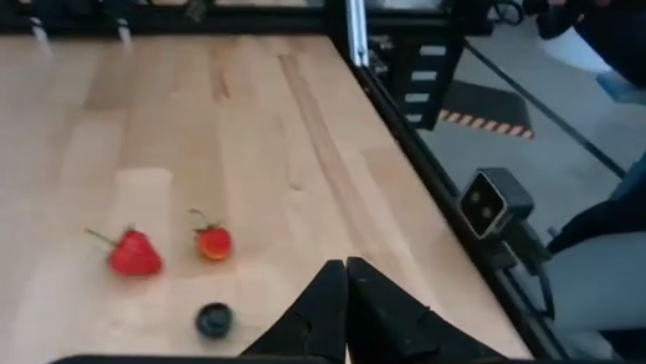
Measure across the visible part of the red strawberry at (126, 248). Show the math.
Actual size ≈ 3.0 cm
Opposite edges: (108, 261), (146, 236)
Size in pixels = √((146 - 108)² + (261 - 236)²) = 45 px
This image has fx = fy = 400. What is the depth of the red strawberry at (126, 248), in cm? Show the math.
Distance from the camera = focal length × actual size / size in pixels = 400 × 3.0 / 45 = 26.7 cm
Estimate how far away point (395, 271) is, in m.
0.314
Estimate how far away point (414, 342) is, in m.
0.062
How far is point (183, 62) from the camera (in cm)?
53.5
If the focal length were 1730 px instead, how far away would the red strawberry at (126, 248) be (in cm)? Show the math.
Distance from the camera = focal length × actual size / size in pixels = 1730 × 3.0 / 45 = 115.3 cm
